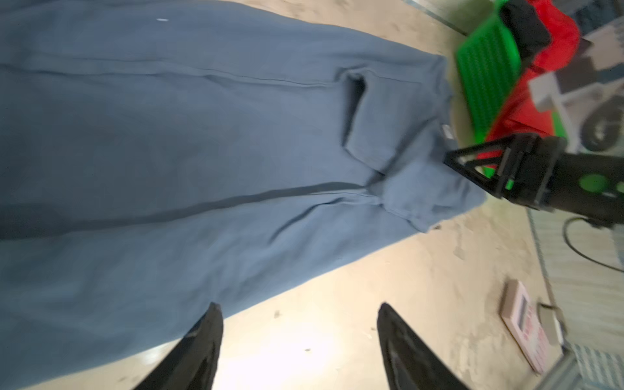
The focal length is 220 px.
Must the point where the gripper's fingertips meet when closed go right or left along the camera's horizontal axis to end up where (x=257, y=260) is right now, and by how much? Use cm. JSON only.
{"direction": "left", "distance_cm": 4.0}

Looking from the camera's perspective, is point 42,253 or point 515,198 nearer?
point 42,253

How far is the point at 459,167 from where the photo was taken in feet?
0.91

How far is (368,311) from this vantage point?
258 millimetres

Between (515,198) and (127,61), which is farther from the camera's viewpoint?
(515,198)

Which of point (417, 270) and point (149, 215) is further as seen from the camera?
point (417, 270)

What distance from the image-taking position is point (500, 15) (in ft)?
1.22

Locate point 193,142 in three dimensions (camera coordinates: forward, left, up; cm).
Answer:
(20.0, 9.9, 3.9)

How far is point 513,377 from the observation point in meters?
0.38

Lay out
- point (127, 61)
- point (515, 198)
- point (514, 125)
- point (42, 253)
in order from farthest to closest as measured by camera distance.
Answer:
point (514, 125) → point (515, 198) → point (127, 61) → point (42, 253)

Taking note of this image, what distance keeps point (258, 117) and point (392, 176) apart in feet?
0.61

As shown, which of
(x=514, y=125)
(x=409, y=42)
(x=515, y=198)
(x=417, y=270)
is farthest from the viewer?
(x=409, y=42)

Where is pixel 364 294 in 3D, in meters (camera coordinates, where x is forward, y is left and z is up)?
(0.260, -0.076, -0.118)

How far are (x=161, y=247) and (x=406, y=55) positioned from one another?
1.430 ft

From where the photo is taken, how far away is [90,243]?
156 mm

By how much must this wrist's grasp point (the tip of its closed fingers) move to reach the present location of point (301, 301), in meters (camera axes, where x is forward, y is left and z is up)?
(0.129, -0.002, -0.057)

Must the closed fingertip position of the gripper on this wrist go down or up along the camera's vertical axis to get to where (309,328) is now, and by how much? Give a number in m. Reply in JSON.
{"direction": "down", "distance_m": 0.082}

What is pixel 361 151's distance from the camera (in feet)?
0.96

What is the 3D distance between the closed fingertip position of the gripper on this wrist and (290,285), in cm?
13.2

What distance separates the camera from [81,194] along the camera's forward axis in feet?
0.52

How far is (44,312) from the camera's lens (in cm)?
14.0

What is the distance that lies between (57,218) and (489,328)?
0.57 metres

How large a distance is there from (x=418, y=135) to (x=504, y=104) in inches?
6.63

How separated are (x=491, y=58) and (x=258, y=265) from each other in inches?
21.16

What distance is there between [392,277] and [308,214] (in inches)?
5.72

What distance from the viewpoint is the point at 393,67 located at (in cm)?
36.8

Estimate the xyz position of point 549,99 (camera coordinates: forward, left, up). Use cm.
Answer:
(23.8, -27.3, 9.1)
